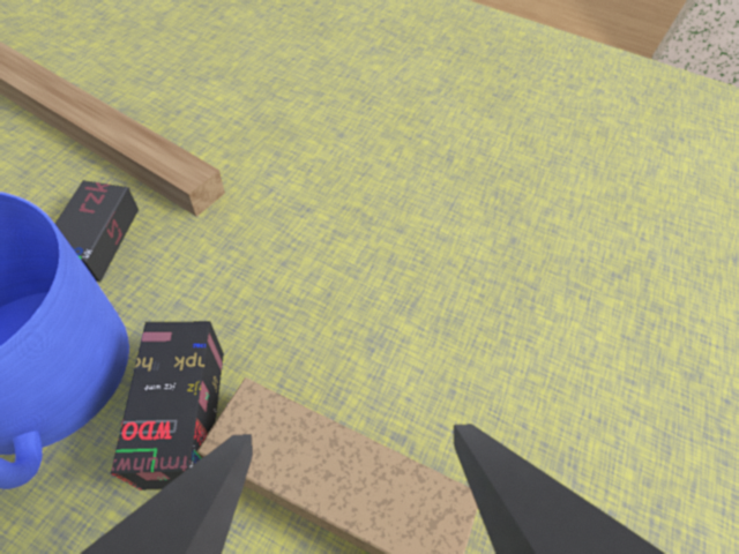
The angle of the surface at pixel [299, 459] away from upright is 90 degrees.
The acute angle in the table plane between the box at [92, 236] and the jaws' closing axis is 80 degrees.
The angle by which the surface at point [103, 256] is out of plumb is 0 degrees.
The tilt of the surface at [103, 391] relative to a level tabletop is 88 degrees.
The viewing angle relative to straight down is 34 degrees.
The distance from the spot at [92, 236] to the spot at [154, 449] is 14 cm.
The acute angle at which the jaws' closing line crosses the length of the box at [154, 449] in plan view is 90 degrees.
